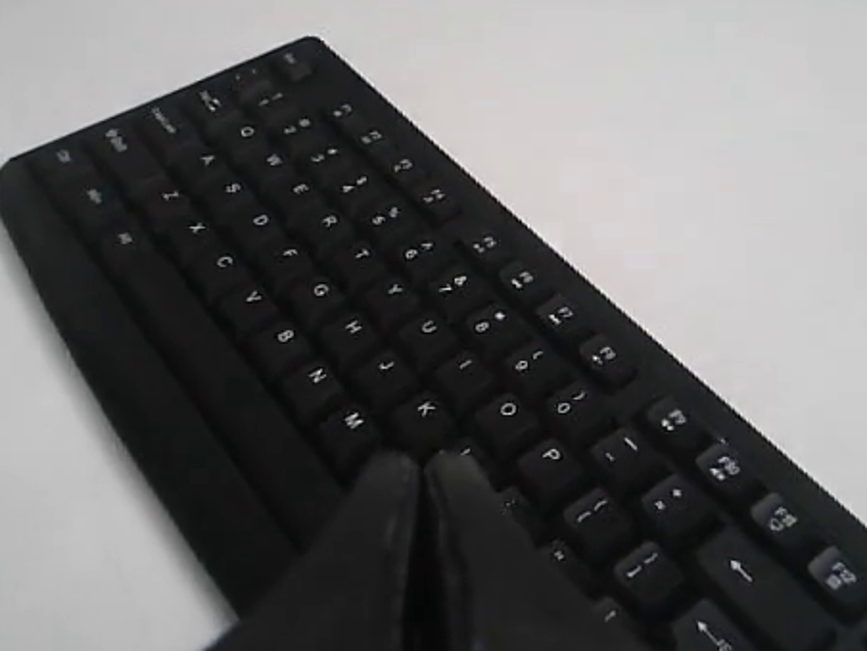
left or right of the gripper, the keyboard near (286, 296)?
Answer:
left
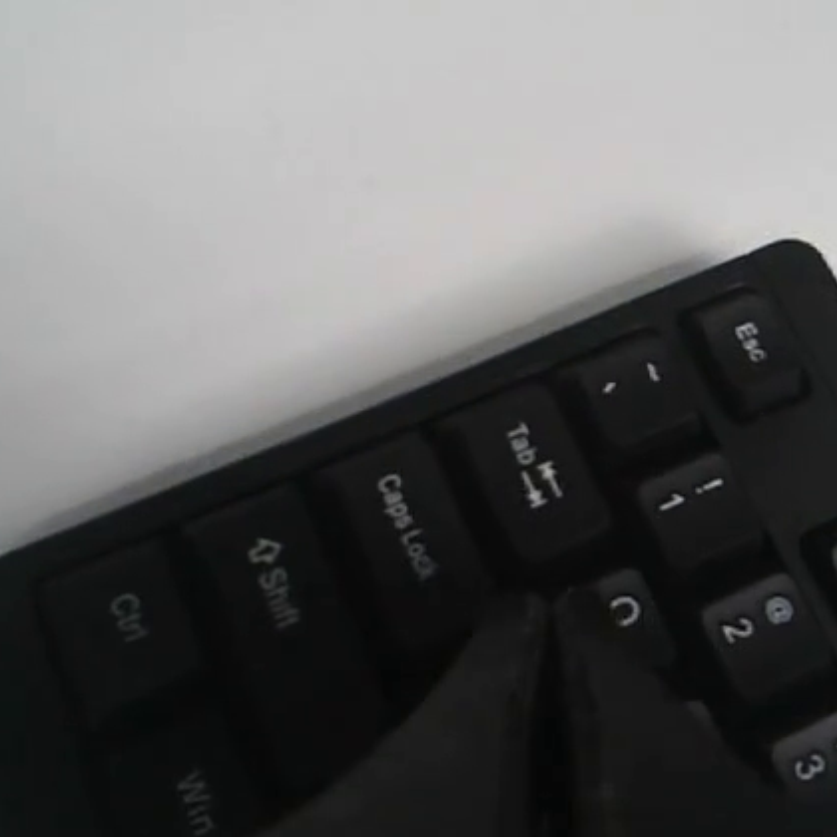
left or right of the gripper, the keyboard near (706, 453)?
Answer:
right
